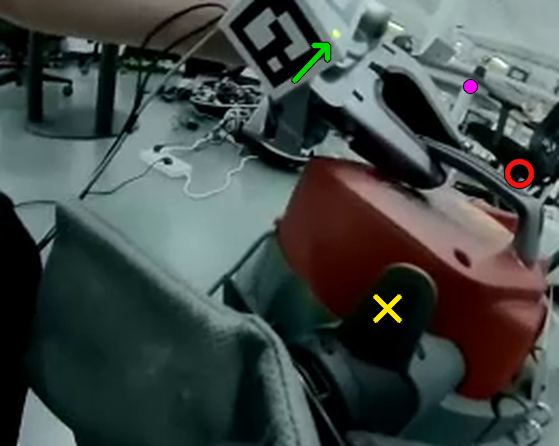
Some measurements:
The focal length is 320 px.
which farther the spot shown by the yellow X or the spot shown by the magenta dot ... spot shown by the magenta dot
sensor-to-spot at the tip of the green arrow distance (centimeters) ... 18.1
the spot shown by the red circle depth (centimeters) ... 161.8
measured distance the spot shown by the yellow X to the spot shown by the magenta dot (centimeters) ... 195.2
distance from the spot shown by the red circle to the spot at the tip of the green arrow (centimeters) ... 200.7
